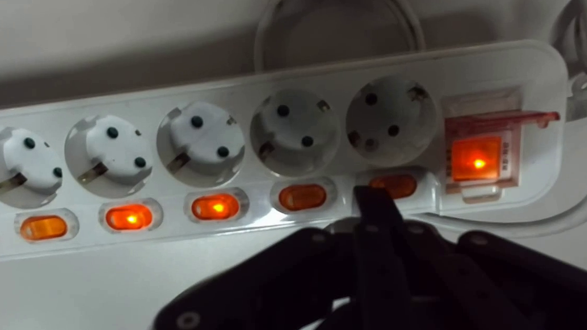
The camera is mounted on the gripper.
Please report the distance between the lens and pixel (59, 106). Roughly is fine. Approximately 0.17 metres.
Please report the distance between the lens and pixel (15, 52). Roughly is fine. Approximately 0.20 metres.
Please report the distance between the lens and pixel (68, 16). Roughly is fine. Approximately 0.20 metres.
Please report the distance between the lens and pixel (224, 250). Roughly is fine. Approximately 0.24 metres.
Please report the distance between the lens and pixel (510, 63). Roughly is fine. Approximately 0.16 metres.
